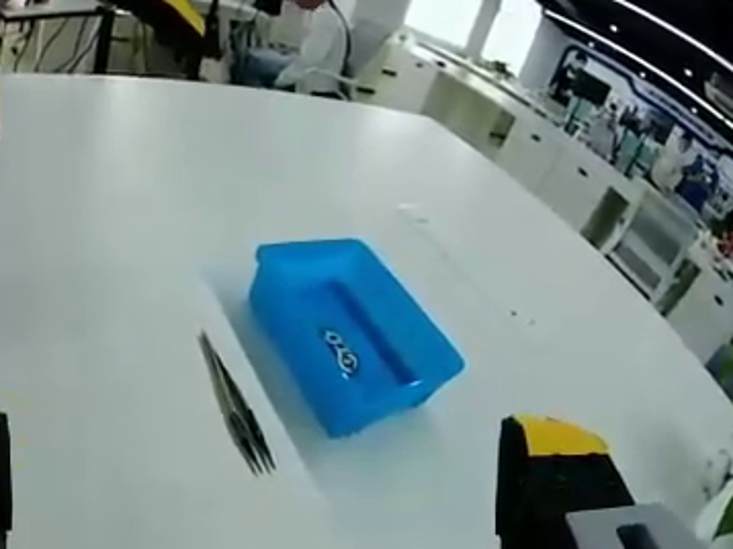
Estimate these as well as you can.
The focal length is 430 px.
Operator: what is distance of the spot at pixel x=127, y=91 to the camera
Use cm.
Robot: 60.5 cm.
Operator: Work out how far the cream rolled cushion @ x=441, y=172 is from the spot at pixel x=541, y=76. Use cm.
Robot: Cream rolled cushion not found.
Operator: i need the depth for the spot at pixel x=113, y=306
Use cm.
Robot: 29.9 cm.
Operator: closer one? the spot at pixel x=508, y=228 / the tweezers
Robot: The tweezers.
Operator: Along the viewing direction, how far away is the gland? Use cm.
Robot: Not visible.
